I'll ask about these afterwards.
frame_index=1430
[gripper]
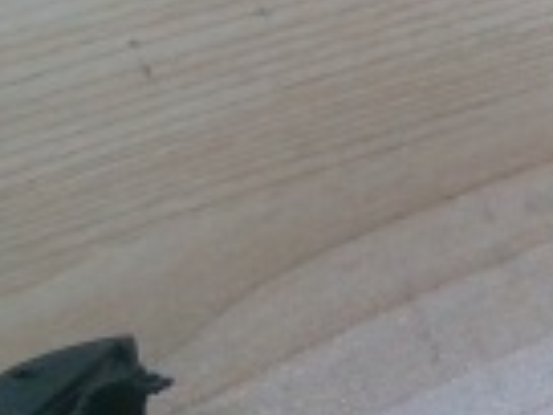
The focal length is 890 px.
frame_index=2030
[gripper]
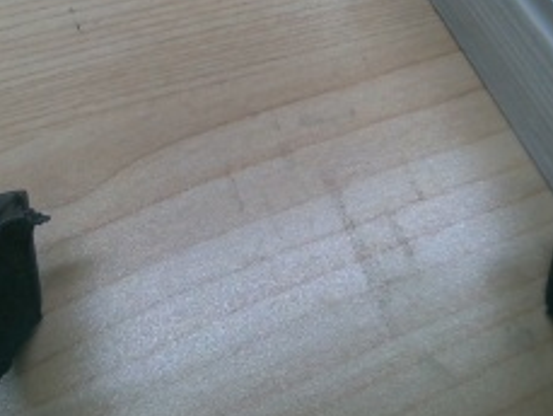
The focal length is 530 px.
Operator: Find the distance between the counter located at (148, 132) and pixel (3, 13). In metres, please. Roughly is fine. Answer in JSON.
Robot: {"value_m": 0.05}
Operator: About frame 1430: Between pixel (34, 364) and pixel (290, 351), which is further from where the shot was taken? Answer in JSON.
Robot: {"value": "pixel (290, 351)"}
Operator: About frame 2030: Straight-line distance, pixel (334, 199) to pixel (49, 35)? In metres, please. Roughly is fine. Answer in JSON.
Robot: {"value_m": 0.08}
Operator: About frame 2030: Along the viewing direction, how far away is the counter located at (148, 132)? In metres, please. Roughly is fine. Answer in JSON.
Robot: {"value_m": 0.11}
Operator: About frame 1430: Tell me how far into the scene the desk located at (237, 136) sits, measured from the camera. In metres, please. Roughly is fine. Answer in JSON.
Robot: {"value_m": 0.13}
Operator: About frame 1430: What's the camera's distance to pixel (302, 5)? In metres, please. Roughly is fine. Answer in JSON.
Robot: {"value_m": 0.14}
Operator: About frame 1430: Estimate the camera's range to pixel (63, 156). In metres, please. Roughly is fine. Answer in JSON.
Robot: {"value_m": 0.13}
